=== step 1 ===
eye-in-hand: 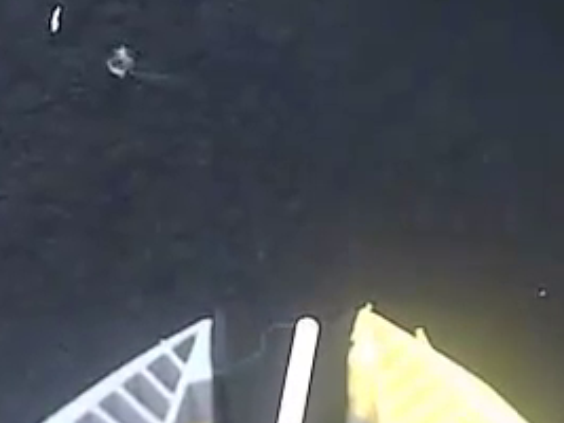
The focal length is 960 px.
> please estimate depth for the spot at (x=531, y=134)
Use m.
0.287m
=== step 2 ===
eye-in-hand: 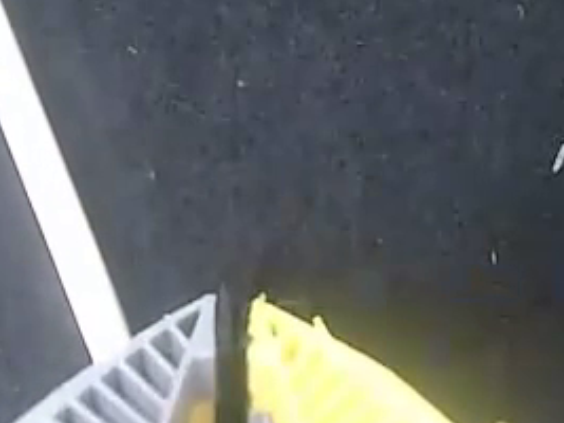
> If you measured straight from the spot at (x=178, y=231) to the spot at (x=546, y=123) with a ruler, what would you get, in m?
0.054m
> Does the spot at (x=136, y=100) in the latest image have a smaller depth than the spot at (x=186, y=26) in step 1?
Yes
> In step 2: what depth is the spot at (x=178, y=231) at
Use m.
0.134m
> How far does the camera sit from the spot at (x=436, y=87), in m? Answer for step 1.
0.284m
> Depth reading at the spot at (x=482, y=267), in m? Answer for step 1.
0.260m
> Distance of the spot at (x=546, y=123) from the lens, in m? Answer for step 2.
0.133m
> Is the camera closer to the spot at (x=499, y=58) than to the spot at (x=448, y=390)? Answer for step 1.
No
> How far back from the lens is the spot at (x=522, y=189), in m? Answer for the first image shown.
0.277m
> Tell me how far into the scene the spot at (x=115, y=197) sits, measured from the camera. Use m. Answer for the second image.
0.134m
